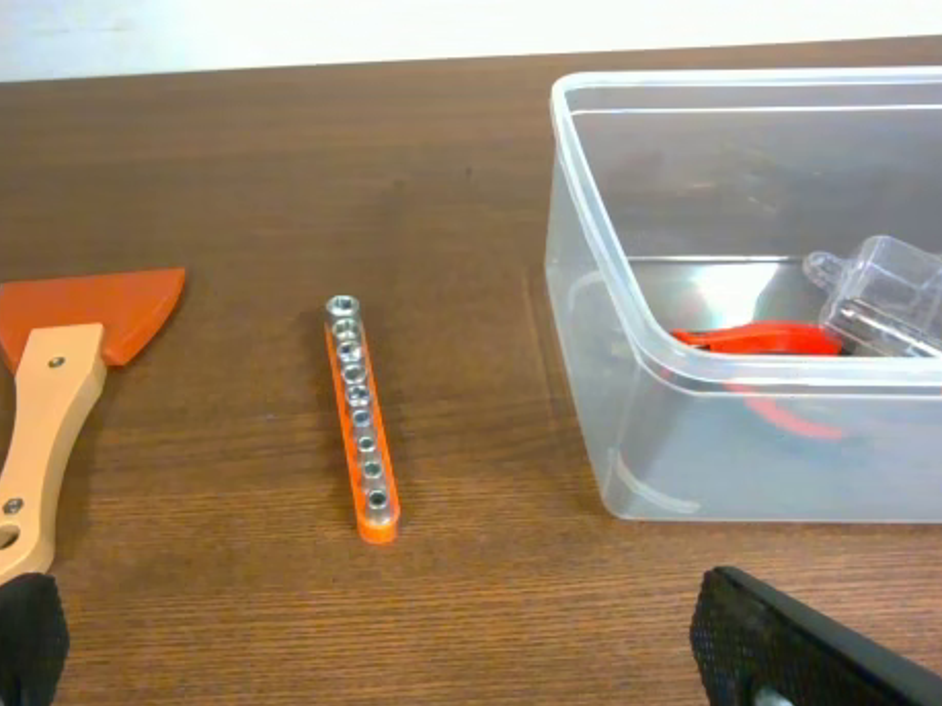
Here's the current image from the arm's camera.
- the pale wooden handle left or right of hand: left
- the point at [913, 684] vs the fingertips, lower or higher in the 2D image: lower
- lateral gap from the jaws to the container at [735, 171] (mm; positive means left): -166
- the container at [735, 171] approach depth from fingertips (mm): 253
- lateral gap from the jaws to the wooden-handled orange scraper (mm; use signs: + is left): 145
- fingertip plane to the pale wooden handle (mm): 193
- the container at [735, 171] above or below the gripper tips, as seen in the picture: above
